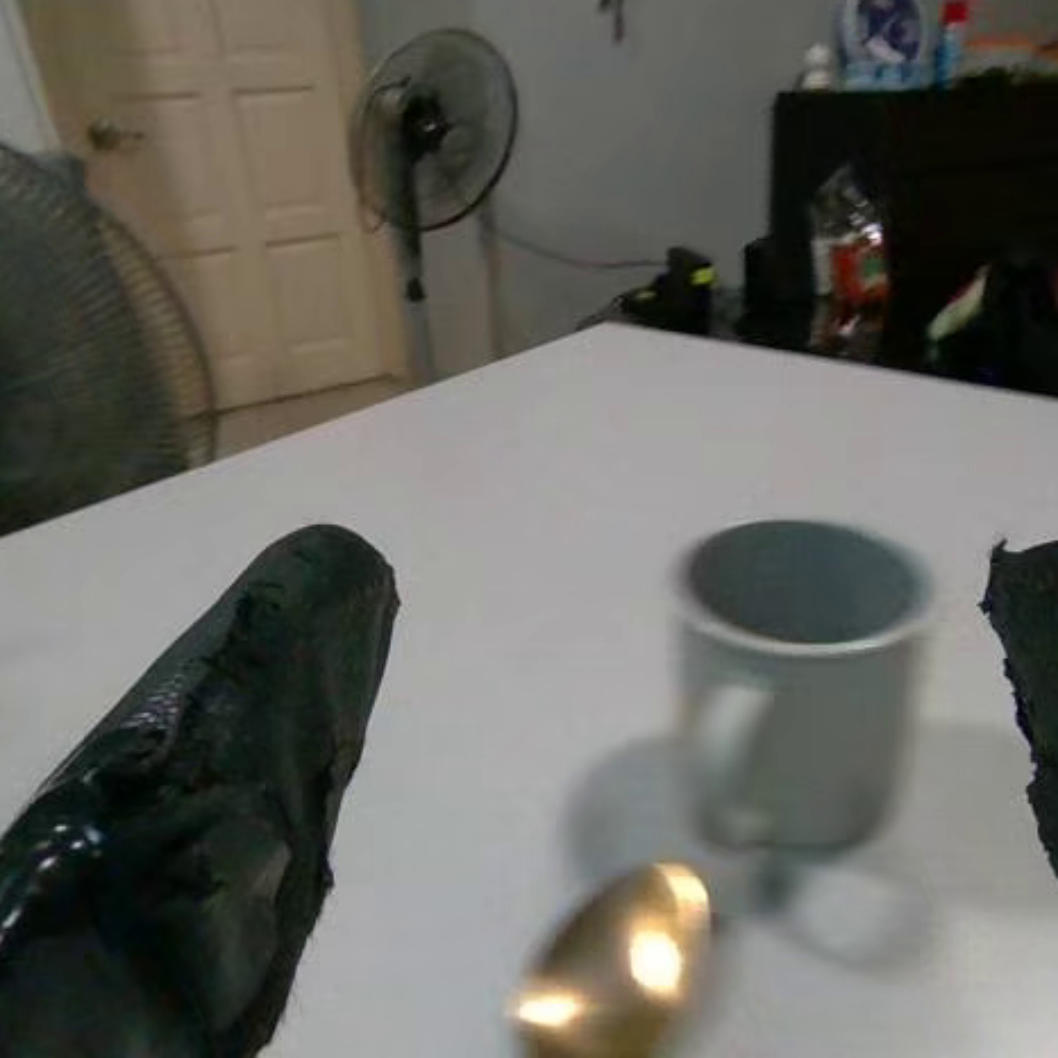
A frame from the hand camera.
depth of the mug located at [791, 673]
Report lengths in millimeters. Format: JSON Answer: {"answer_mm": 262}
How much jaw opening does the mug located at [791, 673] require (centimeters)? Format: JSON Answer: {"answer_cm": 7.2}
